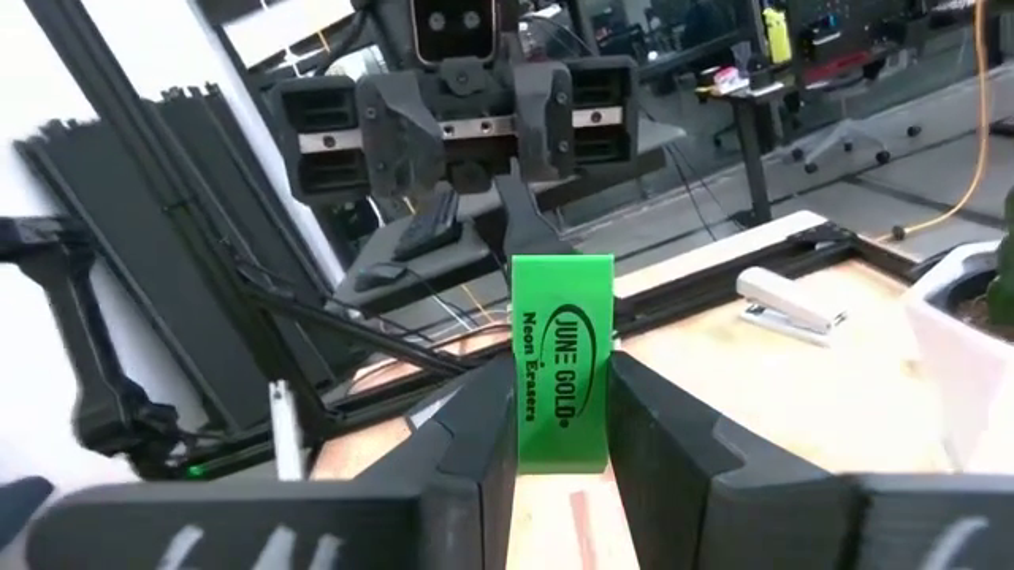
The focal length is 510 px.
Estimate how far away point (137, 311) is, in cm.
260.4
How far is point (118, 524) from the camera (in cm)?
3.5
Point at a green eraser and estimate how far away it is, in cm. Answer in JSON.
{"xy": [561, 383], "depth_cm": 10.3}
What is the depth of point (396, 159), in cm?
22.6
